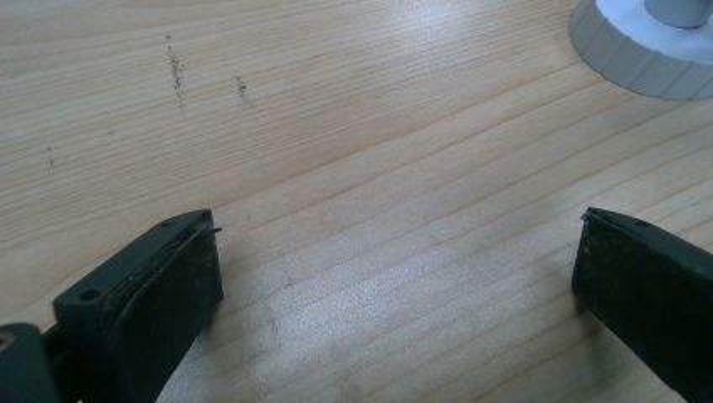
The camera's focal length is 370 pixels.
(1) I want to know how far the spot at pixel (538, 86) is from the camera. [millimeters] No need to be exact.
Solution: It's 126mm away.
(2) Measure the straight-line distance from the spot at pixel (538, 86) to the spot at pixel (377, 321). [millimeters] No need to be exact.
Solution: Around 97mm.
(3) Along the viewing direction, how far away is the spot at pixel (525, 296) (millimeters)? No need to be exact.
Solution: The spot at pixel (525, 296) sits about 94mm away.
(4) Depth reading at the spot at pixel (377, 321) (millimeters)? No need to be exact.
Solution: Estimated at 91mm.
